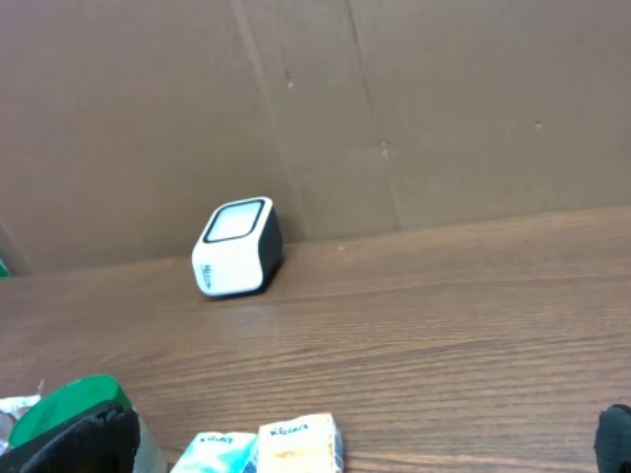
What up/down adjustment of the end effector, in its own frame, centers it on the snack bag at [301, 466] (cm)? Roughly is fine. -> Down 17 cm
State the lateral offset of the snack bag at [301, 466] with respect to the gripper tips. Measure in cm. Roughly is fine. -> Left 5 cm
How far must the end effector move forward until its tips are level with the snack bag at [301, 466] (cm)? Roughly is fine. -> 14 cm
